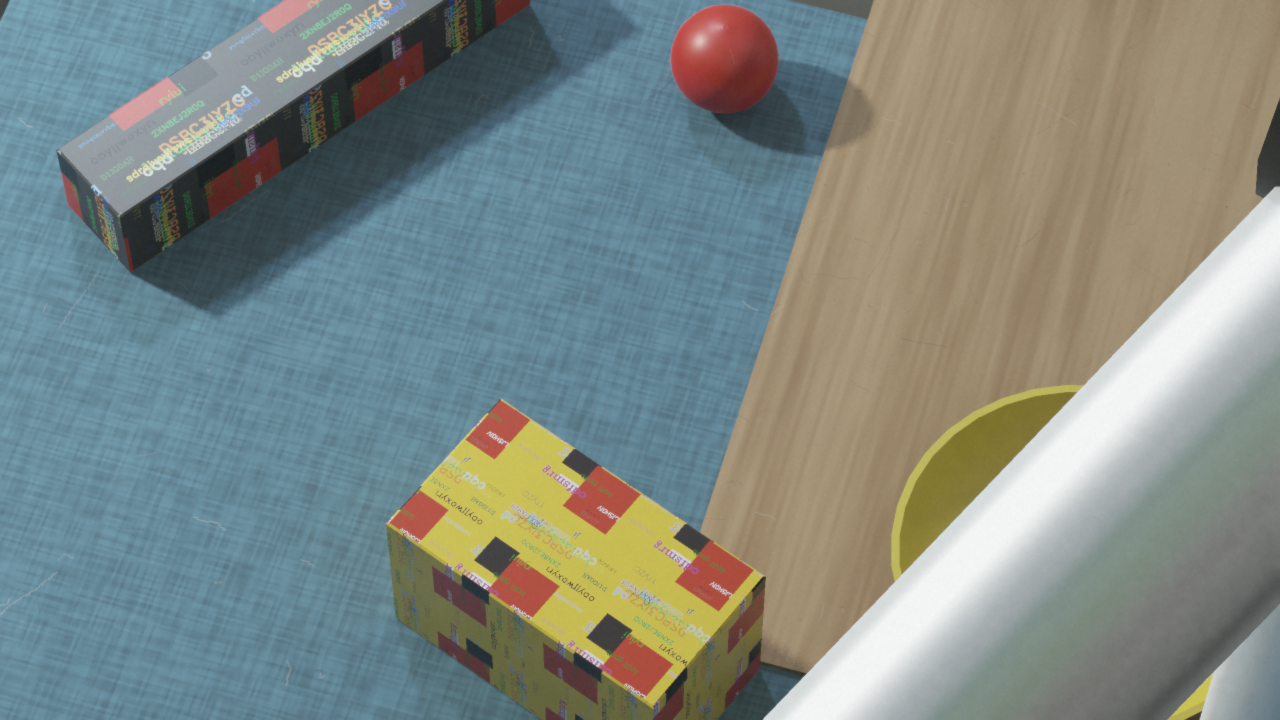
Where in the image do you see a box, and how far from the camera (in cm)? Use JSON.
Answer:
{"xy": [571, 583], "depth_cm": 141.8}

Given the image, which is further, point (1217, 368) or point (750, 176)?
point (750, 176)

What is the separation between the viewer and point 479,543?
1.43 meters

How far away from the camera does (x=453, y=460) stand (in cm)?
144.4

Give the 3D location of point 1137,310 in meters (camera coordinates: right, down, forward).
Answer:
(0.194, -0.019, 1.562)

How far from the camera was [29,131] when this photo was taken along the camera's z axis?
1.61 metres

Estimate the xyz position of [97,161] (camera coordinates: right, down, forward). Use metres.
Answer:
(-0.210, -0.077, 1.550)

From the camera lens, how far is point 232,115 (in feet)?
5.12

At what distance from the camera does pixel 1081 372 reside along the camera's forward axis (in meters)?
1.55

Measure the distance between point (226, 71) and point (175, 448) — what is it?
0.15 metres

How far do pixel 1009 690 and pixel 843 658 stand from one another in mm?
43

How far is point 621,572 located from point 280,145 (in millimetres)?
265

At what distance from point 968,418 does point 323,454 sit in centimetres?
24.6

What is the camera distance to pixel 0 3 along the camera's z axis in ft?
7.96

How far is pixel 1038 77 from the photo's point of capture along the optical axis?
1619mm

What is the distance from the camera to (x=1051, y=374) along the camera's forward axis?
5.074 ft

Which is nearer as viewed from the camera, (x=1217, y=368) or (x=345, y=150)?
(x=1217, y=368)
